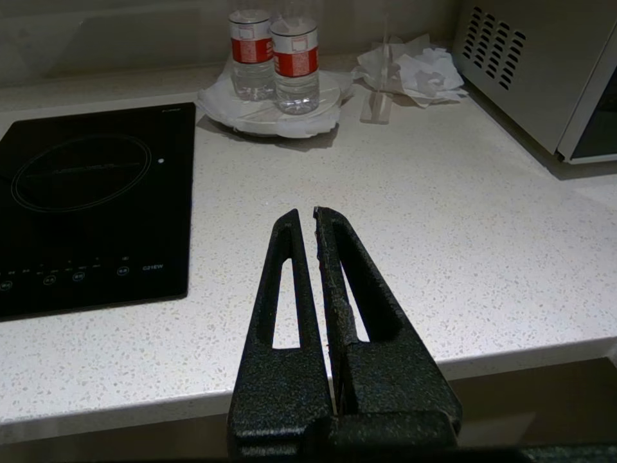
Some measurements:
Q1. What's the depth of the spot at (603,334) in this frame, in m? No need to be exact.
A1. About 0.38 metres

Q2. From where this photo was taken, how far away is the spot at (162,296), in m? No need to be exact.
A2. About 0.40 metres

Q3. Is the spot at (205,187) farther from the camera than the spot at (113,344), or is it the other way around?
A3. The spot at (205,187)

